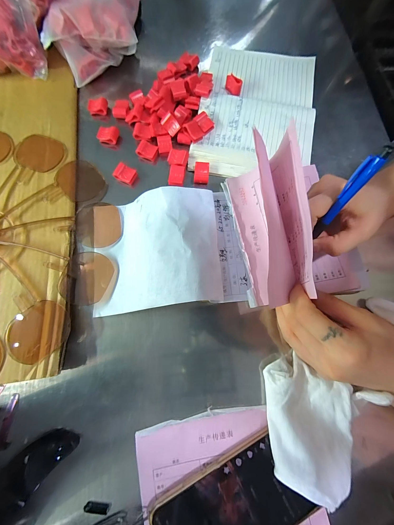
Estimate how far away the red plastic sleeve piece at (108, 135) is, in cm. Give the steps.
Edges: (96, 135), (119, 135)
Physical size: about 3.4 cm
Size in the image = 119 - 96 = 23 px
Focal length: about 210 px
Depth = focal length * physical size / size in the image = 210 * 3.4 / 23 = 31.0 cm
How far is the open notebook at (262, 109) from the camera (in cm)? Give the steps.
Edges: (229, 47), (229, 177)
Physical size: about 19.8 cm
Size in the image = 177 - 47 = 130 px
Depth = focal length * physical size / size in the image = 210 * 19.8 / 130 = 32.0 cm
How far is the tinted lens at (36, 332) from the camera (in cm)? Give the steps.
Edges: (36, 303), (35, 363)
Physical size: about 6.6 cm
Size in the image = sqrt((36 - 35)^2 + (363 - 303)^2) = 60 px
Depth = focal length * physical size / size in the image = 210 * 6.6 / 60 = 23.1 cm
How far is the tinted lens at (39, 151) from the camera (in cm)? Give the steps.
Edges: (14, 153), (65, 153)
Physical size: about 7.0 cm
Size in the image = 65 - 14 = 51 px
Depth = focal length * physical size / size in the image = 210 * 7.0 / 51 = 28.8 cm
